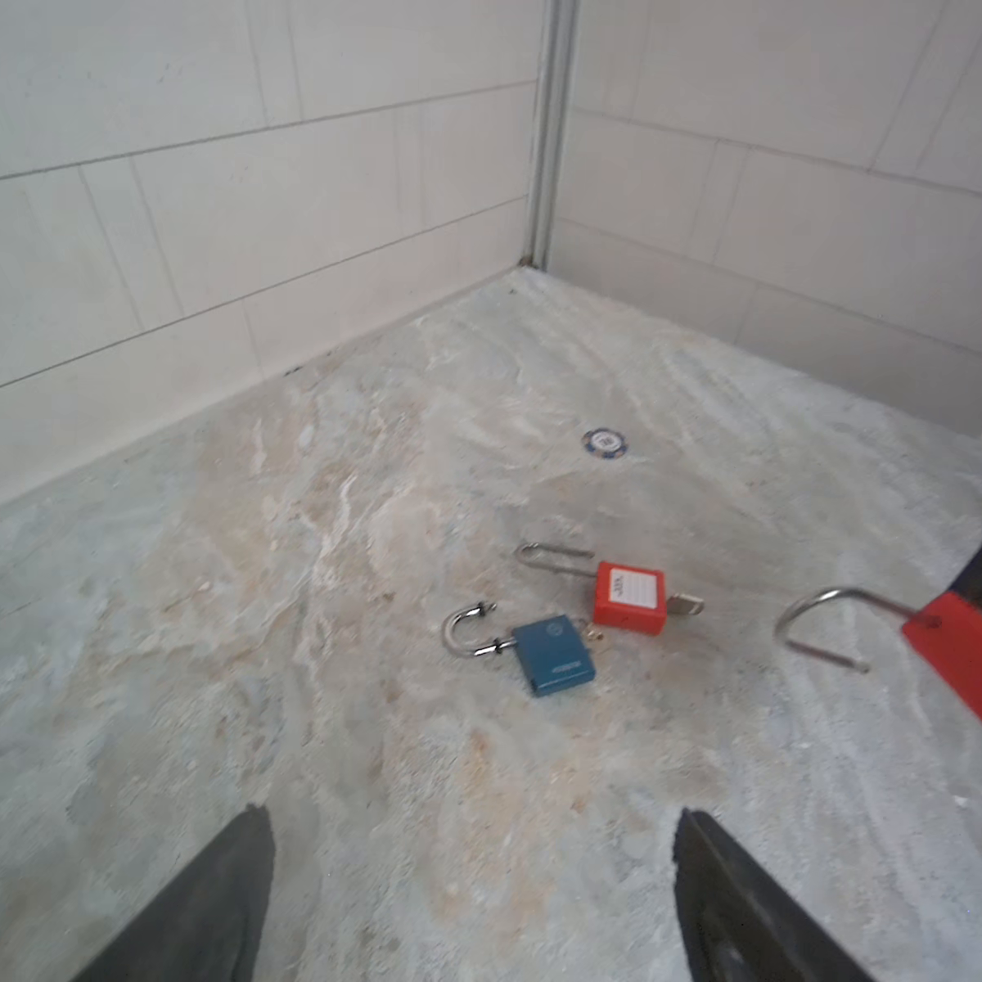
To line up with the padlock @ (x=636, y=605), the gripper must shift right.
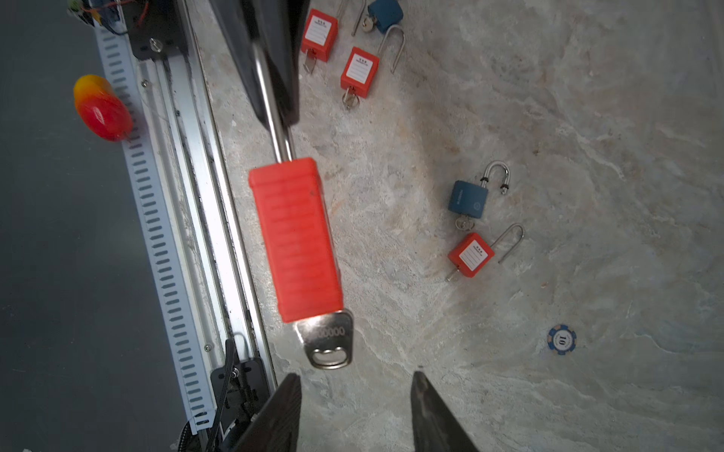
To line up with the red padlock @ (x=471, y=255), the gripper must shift right.
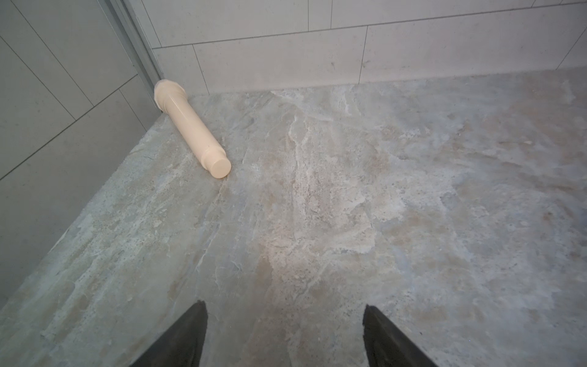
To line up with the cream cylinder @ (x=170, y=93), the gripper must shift left.
